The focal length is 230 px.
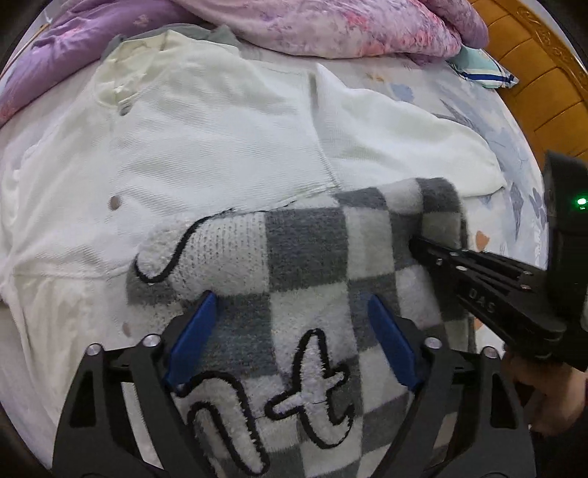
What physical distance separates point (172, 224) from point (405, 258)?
143 mm

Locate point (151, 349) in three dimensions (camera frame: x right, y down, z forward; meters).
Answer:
(-0.050, 0.040, 0.061)

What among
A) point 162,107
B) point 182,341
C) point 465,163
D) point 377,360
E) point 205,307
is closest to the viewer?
point 182,341

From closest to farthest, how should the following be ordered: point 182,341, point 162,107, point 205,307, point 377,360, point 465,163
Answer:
point 182,341, point 205,307, point 377,360, point 162,107, point 465,163

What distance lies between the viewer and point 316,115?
17.2cm

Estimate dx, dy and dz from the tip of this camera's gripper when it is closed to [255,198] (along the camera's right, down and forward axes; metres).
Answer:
(-0.023, -0.061, 0.012)

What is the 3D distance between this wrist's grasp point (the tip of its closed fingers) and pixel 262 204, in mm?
60

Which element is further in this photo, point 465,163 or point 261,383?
point 465,163

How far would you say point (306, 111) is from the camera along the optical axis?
172 mm

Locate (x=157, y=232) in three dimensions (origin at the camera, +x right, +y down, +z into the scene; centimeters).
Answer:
(-7.5, -0.3, 10.8)

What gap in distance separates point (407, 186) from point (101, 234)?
213 millimetres

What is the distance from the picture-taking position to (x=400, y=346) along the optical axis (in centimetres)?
7.2

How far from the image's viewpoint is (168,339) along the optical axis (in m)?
0.070

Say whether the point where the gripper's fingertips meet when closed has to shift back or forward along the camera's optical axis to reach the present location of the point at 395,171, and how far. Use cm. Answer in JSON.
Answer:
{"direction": "forward", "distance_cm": 3.7}

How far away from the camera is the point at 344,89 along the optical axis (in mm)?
180

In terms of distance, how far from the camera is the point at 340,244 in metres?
0.121

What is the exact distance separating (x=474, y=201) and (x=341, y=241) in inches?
7.58

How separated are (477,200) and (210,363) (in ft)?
0.958

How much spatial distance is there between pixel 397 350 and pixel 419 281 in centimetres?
7.6

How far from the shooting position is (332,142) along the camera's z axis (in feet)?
0.550

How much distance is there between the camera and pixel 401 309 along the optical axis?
12.8 centimetres

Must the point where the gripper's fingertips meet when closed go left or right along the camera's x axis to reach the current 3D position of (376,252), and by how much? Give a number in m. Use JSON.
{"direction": "right", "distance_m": 0.050}

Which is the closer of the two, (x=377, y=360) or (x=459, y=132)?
(x=377, y=360)

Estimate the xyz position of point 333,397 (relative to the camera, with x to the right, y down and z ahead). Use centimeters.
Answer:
(2.4, 9.5, 10.8)

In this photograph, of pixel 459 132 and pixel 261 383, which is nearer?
pixel 261 383

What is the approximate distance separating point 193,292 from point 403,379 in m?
0.105

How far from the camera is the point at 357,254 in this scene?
0.125 metres
